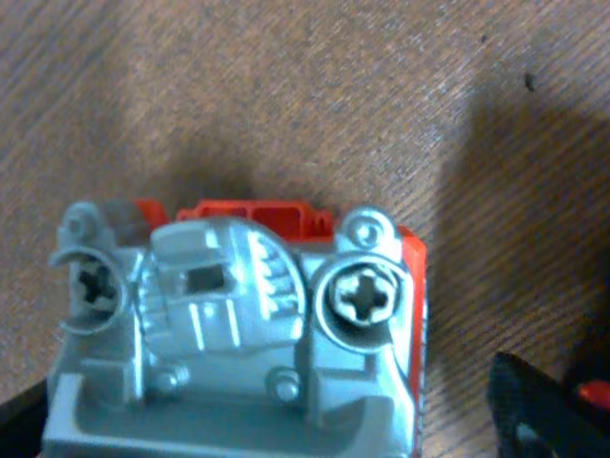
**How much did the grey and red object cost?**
Can't tell from the photo

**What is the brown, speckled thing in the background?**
A flat surface, perhaps a tabletop

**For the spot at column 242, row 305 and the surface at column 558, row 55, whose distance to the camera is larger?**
surface at column 558, row 55

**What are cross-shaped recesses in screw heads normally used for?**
Turning them with a screwdriver

